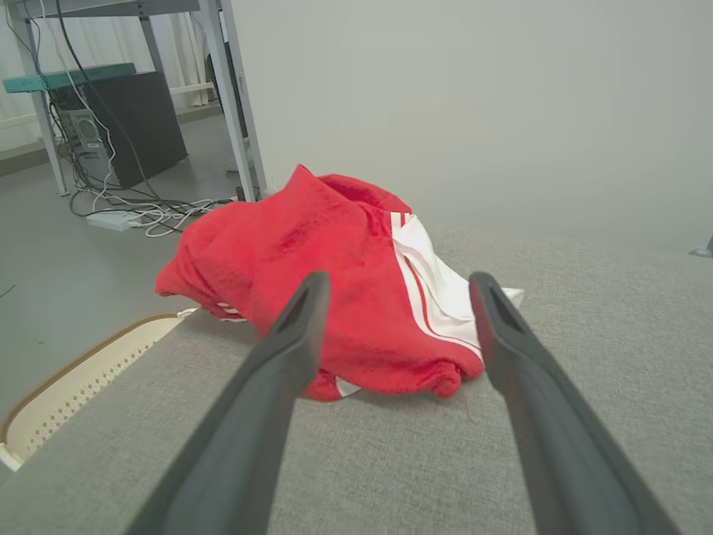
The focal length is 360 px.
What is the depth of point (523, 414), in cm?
6.7
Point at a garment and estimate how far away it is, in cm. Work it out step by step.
Position in the image: (333, 225)
Endpoints: (223, 207), (469, 378)
Apparent size = sqrt((469 - 223)**2 + (378 - 207)**2) = 300 px
True size ~ 23.5 cm
Depth = focal length * true size / apparent size = 360 * 23.5 / 300 = 28.2 cm
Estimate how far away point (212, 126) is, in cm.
256.0
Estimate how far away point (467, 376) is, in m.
0.243
